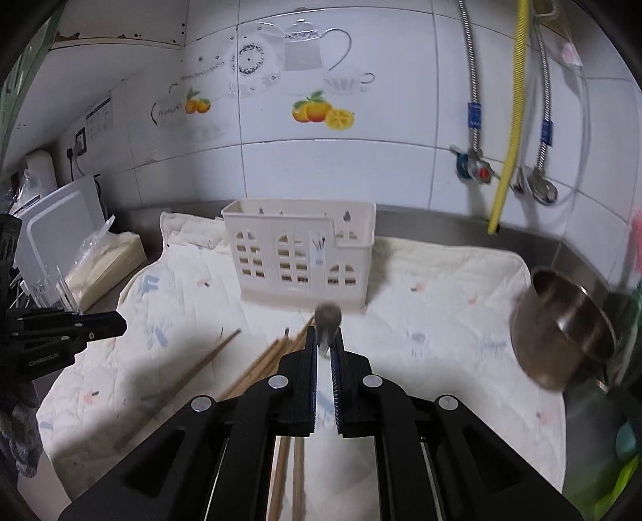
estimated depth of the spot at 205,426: 2.0 inches
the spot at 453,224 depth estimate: 14.2 inches
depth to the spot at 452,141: 12.2 inches
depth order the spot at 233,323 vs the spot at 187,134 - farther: the spot at 187,134
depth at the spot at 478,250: 14.3 inches
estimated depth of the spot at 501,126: 10.4 inches
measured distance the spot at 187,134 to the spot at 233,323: 15.0 inches
